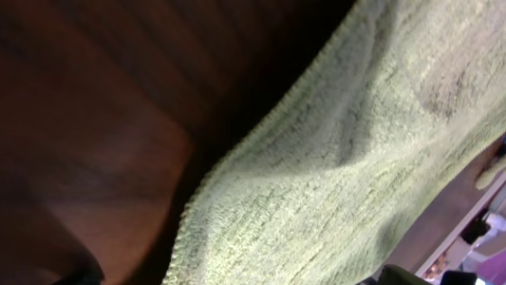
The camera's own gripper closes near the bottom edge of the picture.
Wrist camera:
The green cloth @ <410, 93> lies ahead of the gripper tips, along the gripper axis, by 0.070 meters.
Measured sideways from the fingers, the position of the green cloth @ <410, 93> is 0.081 meters right.
